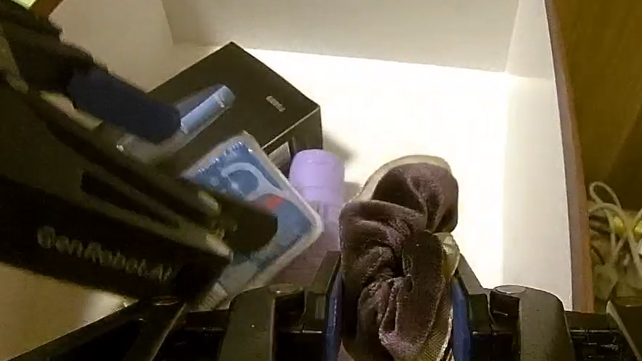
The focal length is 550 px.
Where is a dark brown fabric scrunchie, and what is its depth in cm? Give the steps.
Pixel: (397, 274)
Edges: (342, 266), (453, 266)
Size in the image = 453 - 342 = 111 px
Physical size: about 2.7 cm
Distance = focal length * physical size / size in the image = 550 * 2.7 / 111 = 13.4 cm
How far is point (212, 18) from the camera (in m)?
0.358
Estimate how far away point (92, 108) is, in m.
0.184
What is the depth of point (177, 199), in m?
0.130
